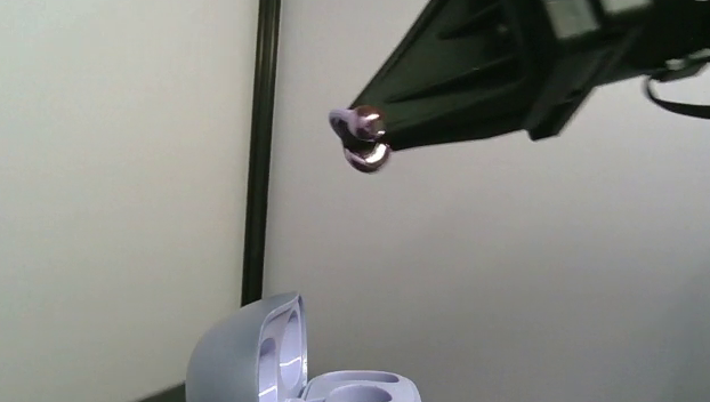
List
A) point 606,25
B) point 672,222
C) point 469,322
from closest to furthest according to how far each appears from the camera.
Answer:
point 606,25, point 672,222, point 469,322

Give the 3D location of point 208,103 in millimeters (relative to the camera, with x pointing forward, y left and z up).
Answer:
(838, 246, 164)

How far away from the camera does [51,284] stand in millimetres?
647

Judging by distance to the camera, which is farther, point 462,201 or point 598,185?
point 462,201

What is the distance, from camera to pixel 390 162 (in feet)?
2.596

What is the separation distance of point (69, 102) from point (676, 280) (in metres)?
0.793

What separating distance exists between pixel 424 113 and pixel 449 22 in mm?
38

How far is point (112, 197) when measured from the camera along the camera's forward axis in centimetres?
70.8

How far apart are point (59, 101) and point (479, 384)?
690mm

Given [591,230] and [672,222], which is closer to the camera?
[672,222]

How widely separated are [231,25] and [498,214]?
21.68 inches

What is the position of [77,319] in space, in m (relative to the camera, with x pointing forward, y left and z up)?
(0.680, 0.382, -0.162)

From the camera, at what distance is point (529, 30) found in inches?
6.90

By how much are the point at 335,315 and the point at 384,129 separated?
702mm

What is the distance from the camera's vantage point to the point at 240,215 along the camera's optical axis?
92.6 cm

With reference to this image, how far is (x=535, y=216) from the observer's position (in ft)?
2.219

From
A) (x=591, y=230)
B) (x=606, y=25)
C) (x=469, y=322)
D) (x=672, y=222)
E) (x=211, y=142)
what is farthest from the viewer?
(x=211, y=142)

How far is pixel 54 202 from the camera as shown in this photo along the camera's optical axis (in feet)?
2.102

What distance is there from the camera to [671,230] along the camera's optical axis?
593 mm

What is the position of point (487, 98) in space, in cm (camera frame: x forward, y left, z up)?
(18.4, -4.9, 3.8)

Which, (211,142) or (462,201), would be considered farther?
(211,142)

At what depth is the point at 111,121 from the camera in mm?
694

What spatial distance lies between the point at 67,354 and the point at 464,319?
1.828 ft
